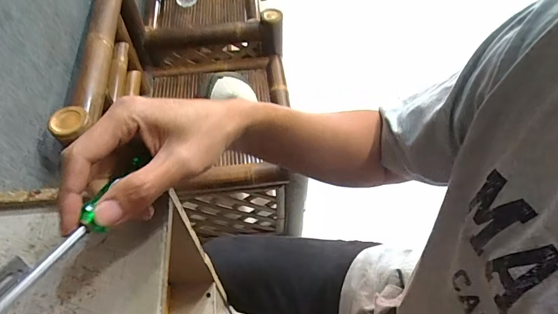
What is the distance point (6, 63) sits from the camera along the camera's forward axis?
1.973ft

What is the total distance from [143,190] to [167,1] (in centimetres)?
123.3

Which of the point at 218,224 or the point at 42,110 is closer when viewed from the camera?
the point at 42,110

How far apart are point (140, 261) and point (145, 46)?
37.86 inches

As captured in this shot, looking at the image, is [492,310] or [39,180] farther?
[39,180]

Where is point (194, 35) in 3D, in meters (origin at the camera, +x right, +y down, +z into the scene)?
(-0.255, -0.365, 1.115)

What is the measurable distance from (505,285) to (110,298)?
0.961 ft

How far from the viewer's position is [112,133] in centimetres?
24.1

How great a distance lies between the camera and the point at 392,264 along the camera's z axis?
1.873 ft

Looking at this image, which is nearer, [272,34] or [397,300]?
[397,300]

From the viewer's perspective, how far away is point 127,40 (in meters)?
0.95

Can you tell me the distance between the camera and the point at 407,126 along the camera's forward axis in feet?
1.30

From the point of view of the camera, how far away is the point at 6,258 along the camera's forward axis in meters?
0.29

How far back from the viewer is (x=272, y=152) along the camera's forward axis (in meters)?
0.38

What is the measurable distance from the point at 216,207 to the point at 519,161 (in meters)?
0.78

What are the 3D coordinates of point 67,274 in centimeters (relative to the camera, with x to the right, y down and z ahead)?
(-16.5, 9.1, 28.1)

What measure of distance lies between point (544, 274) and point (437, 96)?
0.18 metres

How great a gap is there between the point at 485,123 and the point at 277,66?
0.90 metres

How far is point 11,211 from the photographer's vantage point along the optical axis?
0.31 metres

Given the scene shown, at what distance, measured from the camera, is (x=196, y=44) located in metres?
1.16

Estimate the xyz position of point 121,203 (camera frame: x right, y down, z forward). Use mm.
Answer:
(-101, 29, 234)

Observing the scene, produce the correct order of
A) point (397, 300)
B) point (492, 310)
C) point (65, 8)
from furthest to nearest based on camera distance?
point (65, 8) → point (397, 300) → point (492, 310)

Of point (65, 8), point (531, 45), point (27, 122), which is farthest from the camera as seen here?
point (65, 8)
